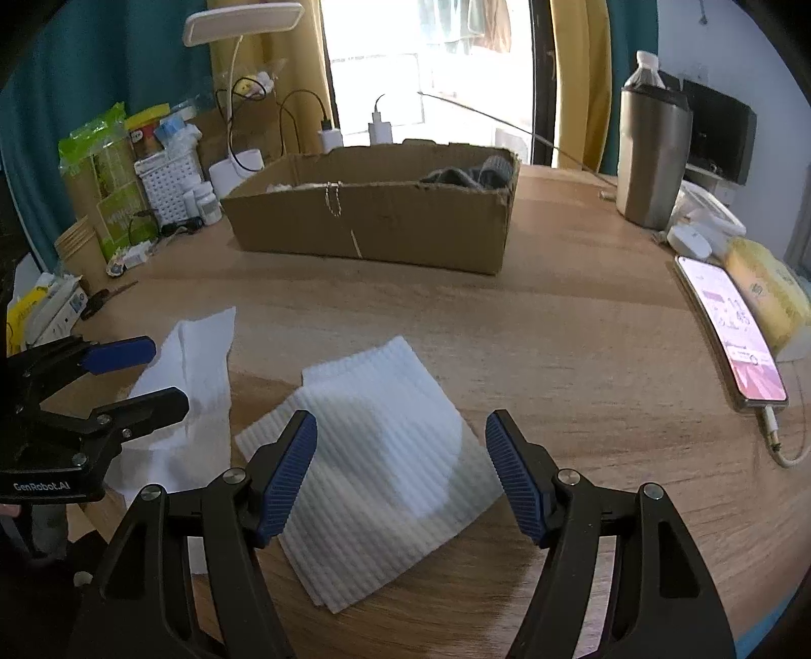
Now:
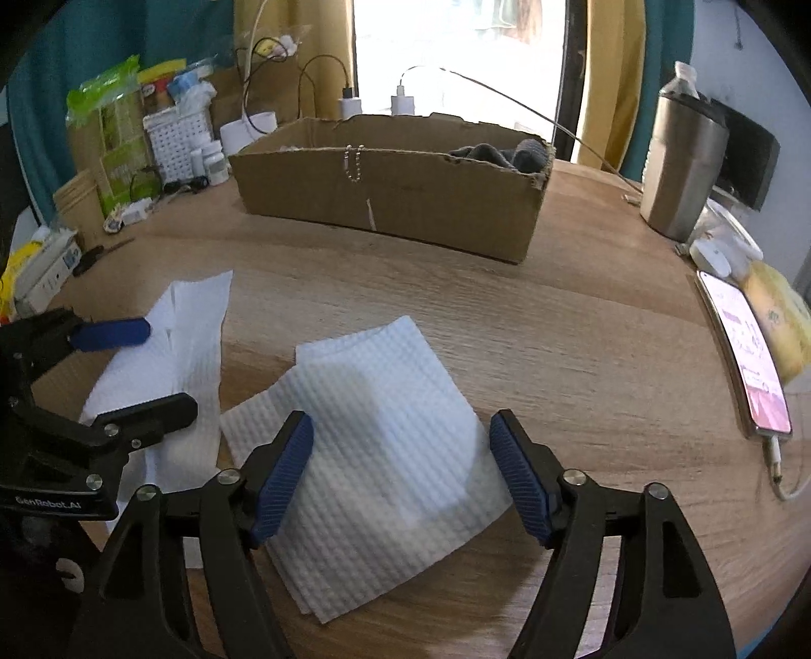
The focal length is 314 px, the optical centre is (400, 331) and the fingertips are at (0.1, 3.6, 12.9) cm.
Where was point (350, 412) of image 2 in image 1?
[351, 424]
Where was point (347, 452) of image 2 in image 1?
[349, 460]
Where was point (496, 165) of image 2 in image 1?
[462, 187]
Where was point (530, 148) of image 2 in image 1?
[494, 165]
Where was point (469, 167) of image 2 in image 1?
[437, 192]
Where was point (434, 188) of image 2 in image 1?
[410, 215]
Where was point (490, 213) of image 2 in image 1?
[463, 231]
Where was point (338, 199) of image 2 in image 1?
[324, 232]
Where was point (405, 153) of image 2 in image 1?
[379, 186]
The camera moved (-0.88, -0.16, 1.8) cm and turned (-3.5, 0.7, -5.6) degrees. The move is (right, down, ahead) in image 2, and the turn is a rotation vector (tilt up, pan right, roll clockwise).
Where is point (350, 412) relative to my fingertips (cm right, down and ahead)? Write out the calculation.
In image 1: (351, 424)
Lens distortion: too large to triangulate
Depth by eye ≈ 12.4 cm
Right of the camera = (x − centre x) × depth / focal length = (350 − 400) × 12.4 / 314 = -2.0 cm
Down from the camera = (y − centre y) × depth / focal length = (412 − 331) × 12.4 / 314 = 3.2 cm
Offset = (right, down, depth) − fingertips = (-2.0, 3.2, 12.4) − (0.1, 3.6, 12.9) = (-2.1, -0.4, -0.5) cm
Between the fingers? maybe
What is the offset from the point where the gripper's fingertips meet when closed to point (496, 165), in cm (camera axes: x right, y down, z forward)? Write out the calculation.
In image 1: (462, 187)
Lens distortion: too large to triangulate
Depth by eye ≈ 15.7 cm
Right of the camera ≈ 5.6 cm
Down from the camera ≈ -9.7 cm
Offset = (right, down, depth) − fingertips = (5.6, -9.7, 15.7) − (0.1, 3.6, 12.9) = (5.5, -13.3, 2.8) cm
Between the fingers? no
